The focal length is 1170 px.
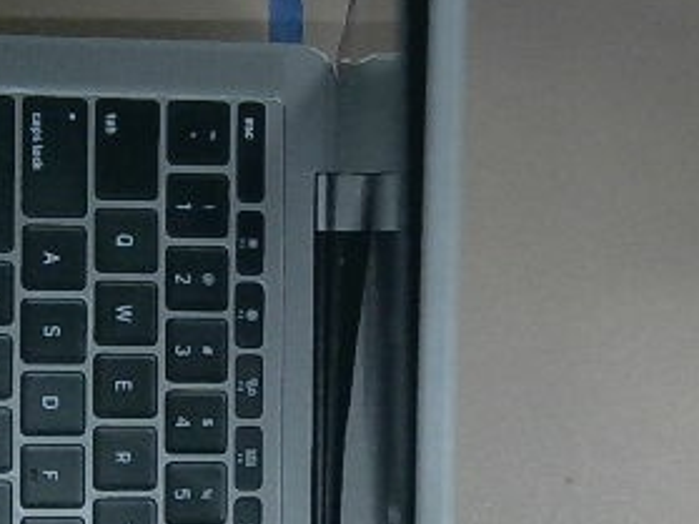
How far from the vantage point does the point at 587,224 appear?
13.59 inches

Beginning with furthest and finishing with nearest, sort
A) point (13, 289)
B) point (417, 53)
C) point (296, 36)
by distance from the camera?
point (296, 36) > point (13, 289) > point (417, 53)

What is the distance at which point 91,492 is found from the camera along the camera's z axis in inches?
12.15

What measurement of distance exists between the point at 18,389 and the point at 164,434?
0.132 feet

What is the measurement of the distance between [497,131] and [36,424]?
0.503ft

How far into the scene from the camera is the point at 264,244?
1.057ft

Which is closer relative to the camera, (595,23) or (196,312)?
(196,312)

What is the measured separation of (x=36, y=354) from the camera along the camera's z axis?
307 millimetres

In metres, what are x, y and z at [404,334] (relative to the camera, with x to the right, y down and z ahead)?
(0.006, 0.008, 0.123)

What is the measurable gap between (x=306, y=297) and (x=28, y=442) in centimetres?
8.5

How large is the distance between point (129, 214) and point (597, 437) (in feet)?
0.492

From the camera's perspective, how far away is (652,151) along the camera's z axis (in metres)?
0.351

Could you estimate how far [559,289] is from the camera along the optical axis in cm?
34.2

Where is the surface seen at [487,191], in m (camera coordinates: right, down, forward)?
(0.040, -0.020, 0.339)

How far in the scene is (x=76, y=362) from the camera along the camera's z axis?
0.310m

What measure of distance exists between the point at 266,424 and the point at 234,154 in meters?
0.075

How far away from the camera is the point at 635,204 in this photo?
0.349 metres

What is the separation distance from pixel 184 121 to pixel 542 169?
10.4 centimetres

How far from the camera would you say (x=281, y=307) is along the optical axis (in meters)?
0.322

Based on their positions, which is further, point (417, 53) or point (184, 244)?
point (184, 244)

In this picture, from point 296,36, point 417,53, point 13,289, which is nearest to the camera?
point 417,53

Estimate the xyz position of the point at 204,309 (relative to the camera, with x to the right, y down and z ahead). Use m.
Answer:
(-0.040, 0.013, 0.318)
